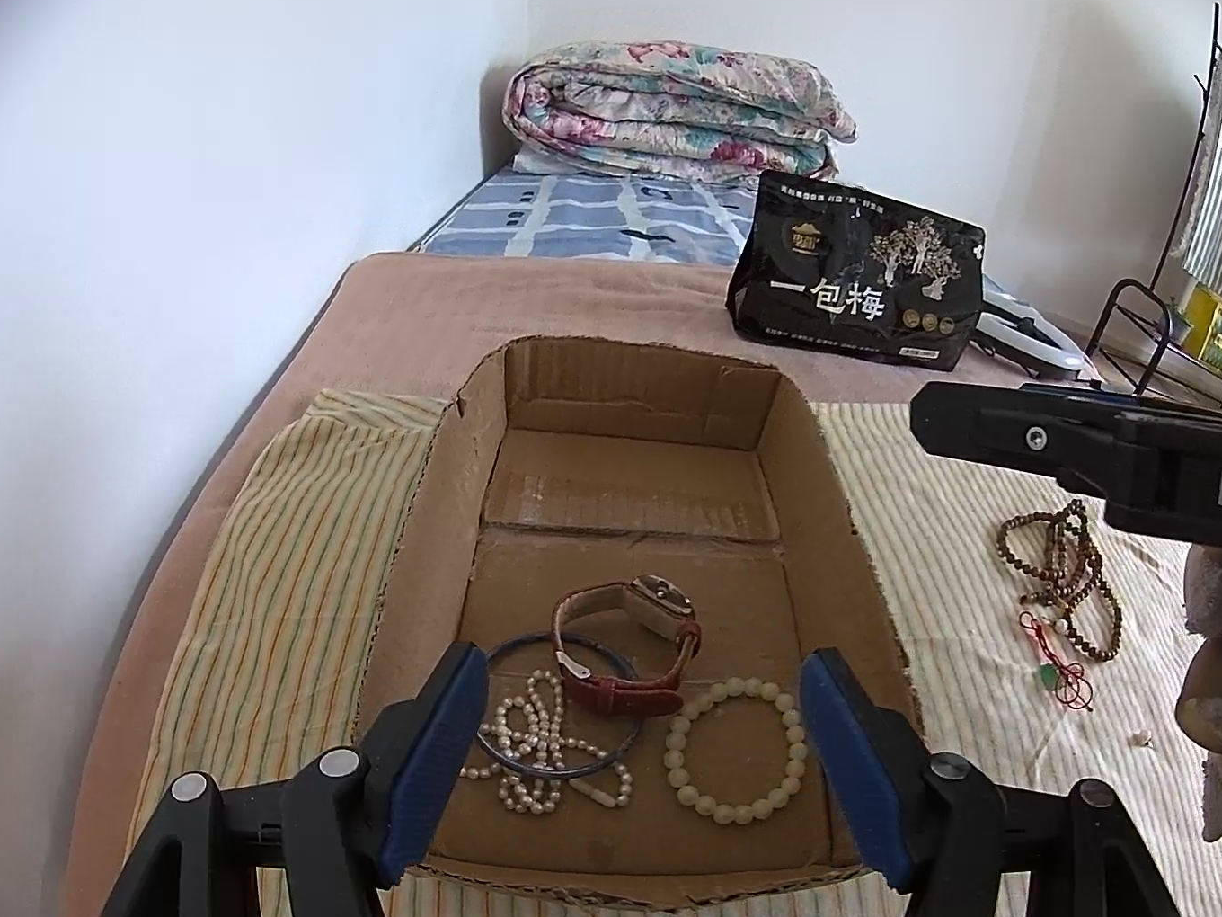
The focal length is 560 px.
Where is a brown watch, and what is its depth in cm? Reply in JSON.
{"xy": [654, 602], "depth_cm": 22.3}
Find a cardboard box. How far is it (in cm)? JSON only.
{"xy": [580, 465], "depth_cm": 30.6}
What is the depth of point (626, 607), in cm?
23.4
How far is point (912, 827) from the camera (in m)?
0.061
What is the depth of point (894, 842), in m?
0.061
